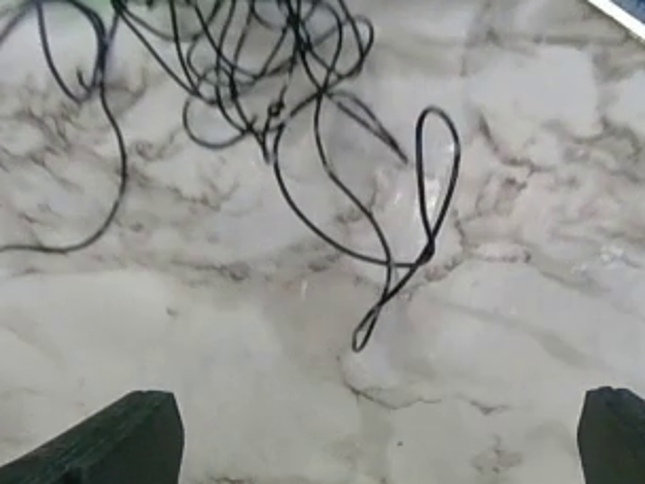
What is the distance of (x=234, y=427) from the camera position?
0.955ft

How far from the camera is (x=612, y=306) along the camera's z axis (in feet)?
0.809

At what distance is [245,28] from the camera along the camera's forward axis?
1.014 feet

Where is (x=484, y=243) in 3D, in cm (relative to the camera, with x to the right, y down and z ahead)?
(5.2, 0.0, 26.5)

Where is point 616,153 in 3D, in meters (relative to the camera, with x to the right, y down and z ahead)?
(0.091, -0.027, 0.252)

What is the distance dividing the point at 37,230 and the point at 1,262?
0.81 inches

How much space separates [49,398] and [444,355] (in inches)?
6.07

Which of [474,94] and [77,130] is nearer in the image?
[474,94]

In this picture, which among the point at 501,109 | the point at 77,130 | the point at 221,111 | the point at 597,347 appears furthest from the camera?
the point at 77,130

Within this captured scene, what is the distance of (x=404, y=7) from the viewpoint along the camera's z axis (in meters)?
0.286

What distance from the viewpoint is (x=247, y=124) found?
304 mm

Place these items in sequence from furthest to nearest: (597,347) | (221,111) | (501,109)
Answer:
1. (221,111)
2. (501,109)
3. (597,347)

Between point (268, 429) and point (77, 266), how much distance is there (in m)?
0.099

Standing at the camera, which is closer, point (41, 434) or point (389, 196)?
point (389, 196)

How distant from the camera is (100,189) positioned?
1.066 ft

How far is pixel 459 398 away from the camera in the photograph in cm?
26.2

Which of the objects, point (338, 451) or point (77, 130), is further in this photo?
point (77, 130)

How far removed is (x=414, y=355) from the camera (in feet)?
0.883

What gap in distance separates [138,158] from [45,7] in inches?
3.04

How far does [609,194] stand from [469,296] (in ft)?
0.177

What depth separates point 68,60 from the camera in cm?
33.8

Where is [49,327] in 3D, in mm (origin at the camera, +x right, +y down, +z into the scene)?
(-103, 33, 326)

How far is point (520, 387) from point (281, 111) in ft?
0.416
